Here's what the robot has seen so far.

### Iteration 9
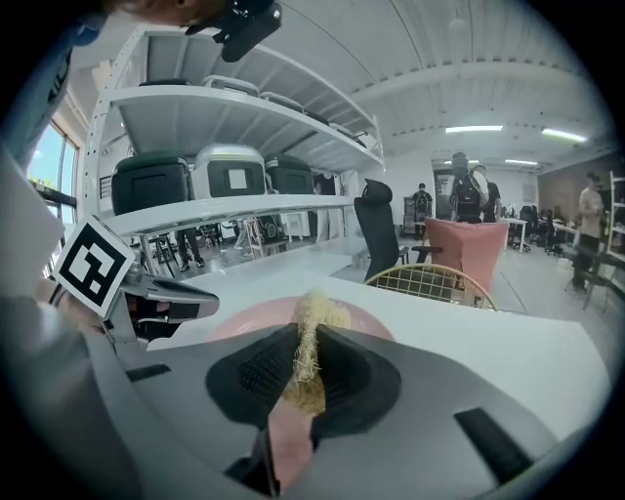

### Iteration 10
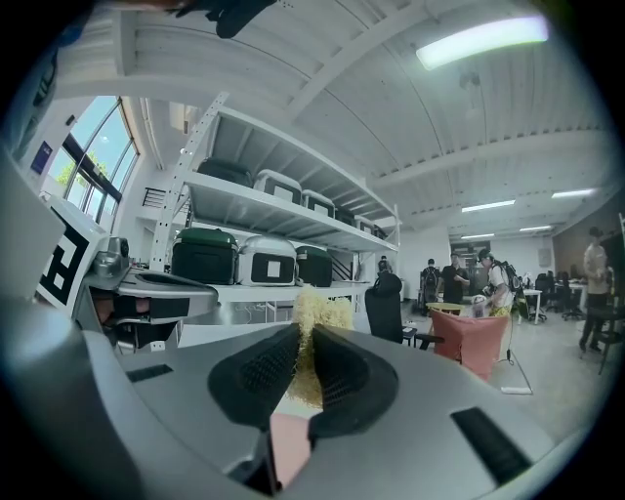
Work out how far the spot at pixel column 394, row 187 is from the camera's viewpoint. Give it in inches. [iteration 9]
163.1 inches
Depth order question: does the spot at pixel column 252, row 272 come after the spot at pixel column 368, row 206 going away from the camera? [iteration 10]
No
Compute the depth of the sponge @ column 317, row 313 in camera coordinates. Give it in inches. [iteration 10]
4.5 inches
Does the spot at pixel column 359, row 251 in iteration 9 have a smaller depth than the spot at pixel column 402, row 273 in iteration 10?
Yes
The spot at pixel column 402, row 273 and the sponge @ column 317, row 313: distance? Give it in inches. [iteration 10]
216.1 inches
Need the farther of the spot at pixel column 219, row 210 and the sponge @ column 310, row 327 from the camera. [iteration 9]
The spot at pixel column 219, row 210
